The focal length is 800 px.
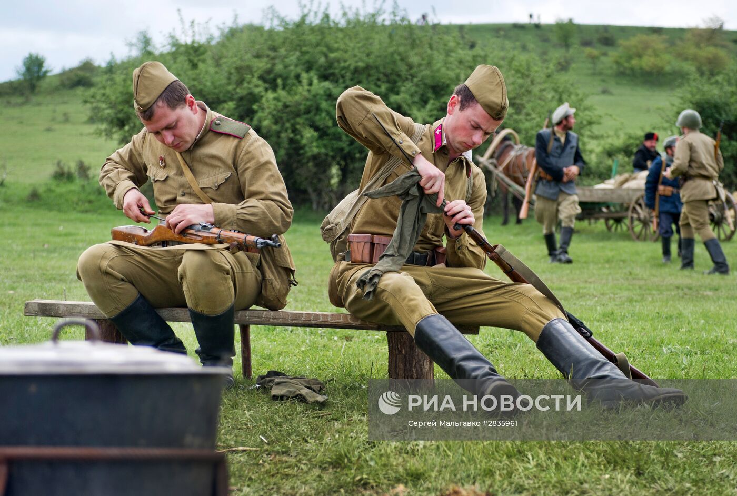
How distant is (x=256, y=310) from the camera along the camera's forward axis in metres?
4.41

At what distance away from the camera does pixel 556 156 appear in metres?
13.0

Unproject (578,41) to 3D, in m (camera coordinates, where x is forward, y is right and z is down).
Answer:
(75.12, 19.80, -19.45)

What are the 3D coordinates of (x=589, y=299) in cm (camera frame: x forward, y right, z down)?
(894, 247, 57)

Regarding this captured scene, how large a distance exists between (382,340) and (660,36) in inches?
3077

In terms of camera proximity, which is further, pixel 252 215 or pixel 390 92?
pixel 390 92

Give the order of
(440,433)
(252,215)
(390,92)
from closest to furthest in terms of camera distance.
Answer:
(440,433) → (252,215) → (390,92)

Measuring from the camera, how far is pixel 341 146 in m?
21.3

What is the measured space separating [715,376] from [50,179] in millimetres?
22363

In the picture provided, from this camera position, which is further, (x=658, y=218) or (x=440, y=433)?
(x=658, y=218)

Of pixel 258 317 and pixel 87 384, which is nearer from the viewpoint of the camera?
pixel 87 384

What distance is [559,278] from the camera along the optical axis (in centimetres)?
1083

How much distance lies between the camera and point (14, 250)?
13.1 meters

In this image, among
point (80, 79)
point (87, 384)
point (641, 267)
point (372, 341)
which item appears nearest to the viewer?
point (87, 384)

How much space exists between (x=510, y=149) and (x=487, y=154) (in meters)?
0.77

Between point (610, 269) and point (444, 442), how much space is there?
30.5 ft

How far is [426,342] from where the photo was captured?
11.9 feet

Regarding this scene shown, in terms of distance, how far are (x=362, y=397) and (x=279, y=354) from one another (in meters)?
1.69

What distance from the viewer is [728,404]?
4000 millimetres

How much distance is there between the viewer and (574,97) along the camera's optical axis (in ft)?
87.4

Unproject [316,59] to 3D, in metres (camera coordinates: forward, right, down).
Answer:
(22.34, -1.47, -5.28)

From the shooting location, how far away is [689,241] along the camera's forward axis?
39.1 ft

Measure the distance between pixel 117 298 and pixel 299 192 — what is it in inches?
748
